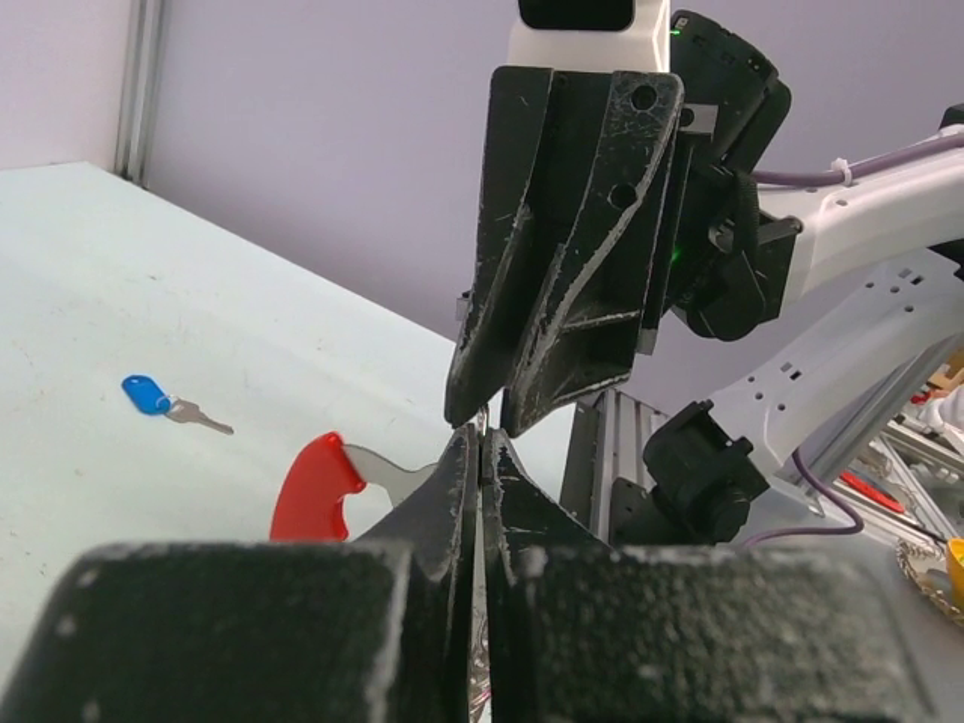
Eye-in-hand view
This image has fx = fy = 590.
**To close up the packing gap between the gripper and the bare silver key shaft, which direction should the bare silver key shaft be pushed, as seen from the camera, right or left?
a. right
b. left**
a. right

**If something struck the bare silver key shaft on its right as seen in the photo, would the bare silver key shaft move toward the edge or the middle of the frame?
a. the edge
b. the middle**
a. the edge

